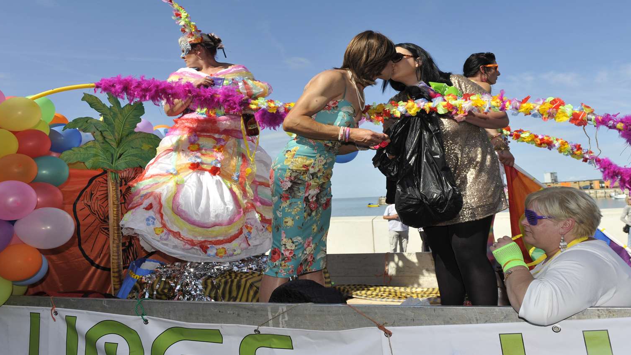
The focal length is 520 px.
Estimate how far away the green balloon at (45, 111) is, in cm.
383.0
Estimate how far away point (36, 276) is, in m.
3.270
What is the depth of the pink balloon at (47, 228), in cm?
320.1
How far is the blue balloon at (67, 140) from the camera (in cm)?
375.4
